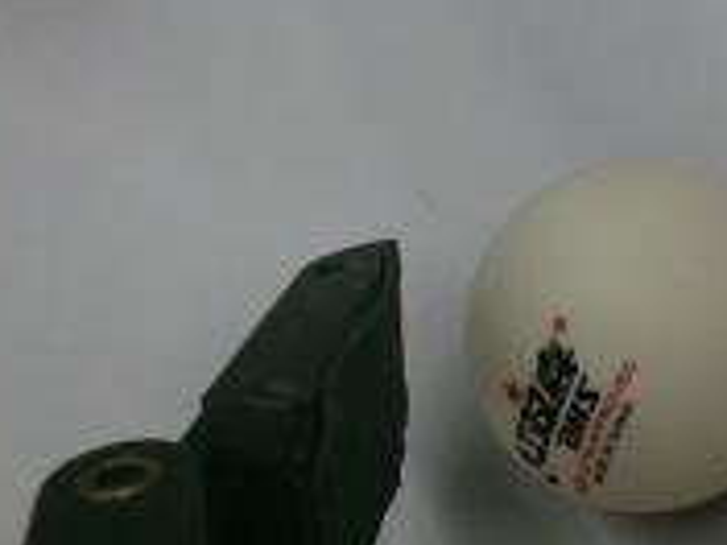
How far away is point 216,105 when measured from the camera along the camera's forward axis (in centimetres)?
15.0

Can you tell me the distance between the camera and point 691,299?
0.273ft

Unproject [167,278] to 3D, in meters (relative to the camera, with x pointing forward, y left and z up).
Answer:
(0.137, 0.027, -0.001)

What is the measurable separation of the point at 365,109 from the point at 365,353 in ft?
0.242

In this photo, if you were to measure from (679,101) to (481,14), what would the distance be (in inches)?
1.46

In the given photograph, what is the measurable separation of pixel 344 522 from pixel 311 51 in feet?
0.318

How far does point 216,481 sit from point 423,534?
51mm

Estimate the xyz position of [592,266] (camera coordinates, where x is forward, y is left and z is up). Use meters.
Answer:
(0.087, -0.023, 0.001)

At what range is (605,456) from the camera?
8.7 centimetres

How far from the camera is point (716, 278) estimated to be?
8.4 centimetres

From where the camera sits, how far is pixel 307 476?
0.220ft

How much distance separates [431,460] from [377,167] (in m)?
0.047

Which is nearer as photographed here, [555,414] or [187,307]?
[555,414]

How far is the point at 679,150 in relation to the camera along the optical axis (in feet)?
0.435

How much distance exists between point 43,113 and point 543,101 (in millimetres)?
79

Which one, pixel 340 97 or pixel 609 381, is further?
pixel 340 97

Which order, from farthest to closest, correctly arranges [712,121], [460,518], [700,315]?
1. [712,121]
2. [460,518]
3. [700,315]

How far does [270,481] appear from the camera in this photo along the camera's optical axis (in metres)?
0.068

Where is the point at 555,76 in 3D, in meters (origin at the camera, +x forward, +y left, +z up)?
(0.143, -0.031, 0.032)

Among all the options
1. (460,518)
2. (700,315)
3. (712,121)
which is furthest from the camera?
(712,121)

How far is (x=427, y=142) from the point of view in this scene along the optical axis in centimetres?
14.1

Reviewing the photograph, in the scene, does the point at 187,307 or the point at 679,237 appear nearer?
the point at 679,237

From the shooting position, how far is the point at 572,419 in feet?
0.284
